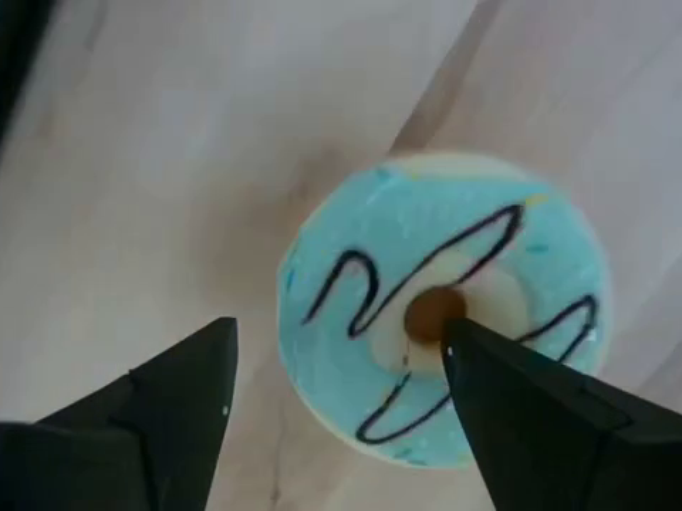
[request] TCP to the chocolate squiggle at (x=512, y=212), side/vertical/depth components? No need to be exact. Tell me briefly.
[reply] Approximately 4 cm to the right, 3 cm up and 0 cm forward.
